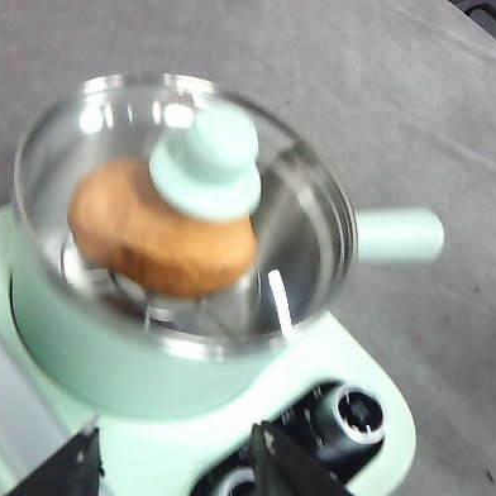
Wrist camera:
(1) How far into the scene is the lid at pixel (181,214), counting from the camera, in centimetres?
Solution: It's about 26.1 cm away.
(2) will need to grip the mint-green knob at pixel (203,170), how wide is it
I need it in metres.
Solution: 0.044 m, roughly.
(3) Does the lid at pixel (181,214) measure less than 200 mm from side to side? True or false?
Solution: True.
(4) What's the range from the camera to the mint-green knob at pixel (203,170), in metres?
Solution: Somewhere near 0.231 m.
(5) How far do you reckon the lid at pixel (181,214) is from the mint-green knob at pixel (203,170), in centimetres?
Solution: 3.4 cm
